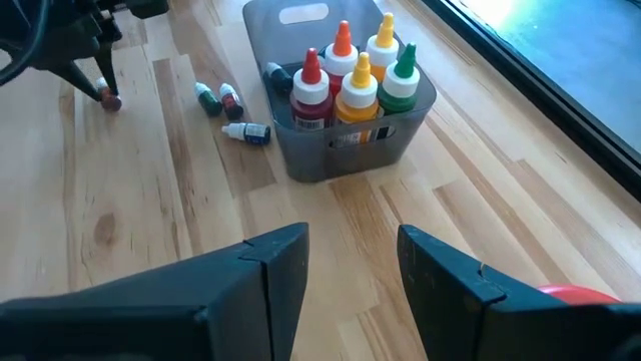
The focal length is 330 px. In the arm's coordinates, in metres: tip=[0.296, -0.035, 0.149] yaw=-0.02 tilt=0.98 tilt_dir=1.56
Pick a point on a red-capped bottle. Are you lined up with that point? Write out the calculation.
Red-capped bottle: at (310, 98)
Going straight down, the gripper lands at: (343, 331)
Gap right in the picture ≈ -0.023 m
Gap up in the picture ≈ 0.137 m
Picture right, in the arm's axes = (cos(yaw), sin(yaw)) = (cos(-0.02), sin(-0.02)) = (1.000, -0.020)
Picture up, in the arm's axes = (-sin(yaw), cos(yaw)) = (0.020, 1.000)
Move = gap right · picture right + gap up · picture up = -0.023 · (1.000, -0.020) + 0.137 · (0.020, 1.000) = (-0.020, 0.137) m
New position = tip + move = (0.296, -0.035) + (-0.020, 0.137) = (0.276, 0.102) m
Length of the move = √((-0.020)² + 0.137²) = 0.138 m
Lined up (within 0.02 m)? 0.138 ≥ 0.02, so no
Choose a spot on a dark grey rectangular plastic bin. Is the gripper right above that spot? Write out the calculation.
Dark grey rectangular plastic bin: at (316, 161)
Going straight down, the gripper lands at: (343, 331)
Gap right in the picture ≈ -0.021 m
Gap up in the picture ≈ 0.127 m
Picture right, in the arm's axes = (cos(yaw), sin(yaw)) = (cos(-0.02), sin(-0.02)) = (1.000, -0.020)
Picture up, in the arm's axes = (-sin(yaw), cos(yaw)) = (0.020, 1.000)
Move = gap right · picture right + gap up · picture up = -0.021 · (1.000, -0.020) + 0.127 · (0.020, 1.000) = (-0.018, 0.127) m
New position = tip + move = (0.296, -0.035) + (-0.018, 0.127) = (0.278, 0.092) m
Length of the move = √((-0.018)² + 0.127²) = 0.128 m
Lined up (within 0.02 m)? 0.128 ≥ 0.02, so no
